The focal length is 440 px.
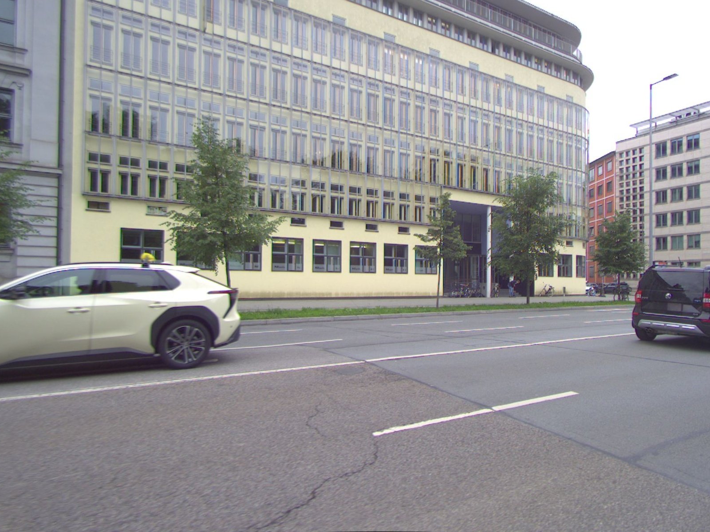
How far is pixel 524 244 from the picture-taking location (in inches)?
902

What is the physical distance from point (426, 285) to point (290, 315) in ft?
54.5

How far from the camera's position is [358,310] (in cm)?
1730

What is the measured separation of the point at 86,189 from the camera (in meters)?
21.8

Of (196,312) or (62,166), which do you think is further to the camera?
(62,166)

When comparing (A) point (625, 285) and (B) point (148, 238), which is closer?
(A) point (625, 285)

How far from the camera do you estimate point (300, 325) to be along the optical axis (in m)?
13.4

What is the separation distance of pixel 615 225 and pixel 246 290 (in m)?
26.2

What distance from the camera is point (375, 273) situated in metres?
28.7

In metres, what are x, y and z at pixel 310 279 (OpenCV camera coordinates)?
(-2.62, 0.82, 26.62)

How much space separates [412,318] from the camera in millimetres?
15183

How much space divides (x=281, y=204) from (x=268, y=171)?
1922 mm

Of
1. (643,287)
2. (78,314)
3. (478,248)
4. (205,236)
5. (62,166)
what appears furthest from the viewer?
(478,248)

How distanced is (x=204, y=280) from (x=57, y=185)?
60.4 feet

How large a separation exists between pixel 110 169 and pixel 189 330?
60.3ft

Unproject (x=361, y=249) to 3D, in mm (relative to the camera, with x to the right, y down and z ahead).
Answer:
(480, -1034, 28299)

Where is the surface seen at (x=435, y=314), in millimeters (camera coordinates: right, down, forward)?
(3187, 1834, 16965)

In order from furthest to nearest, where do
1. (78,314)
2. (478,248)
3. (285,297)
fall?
(478,248) → (285,297) → (78,314)

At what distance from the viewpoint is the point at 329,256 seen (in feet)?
90.2

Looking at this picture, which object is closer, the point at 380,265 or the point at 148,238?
the point at 148,238

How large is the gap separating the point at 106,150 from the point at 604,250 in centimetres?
2904

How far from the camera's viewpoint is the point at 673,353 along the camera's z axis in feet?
24.7

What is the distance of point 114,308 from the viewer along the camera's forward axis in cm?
645
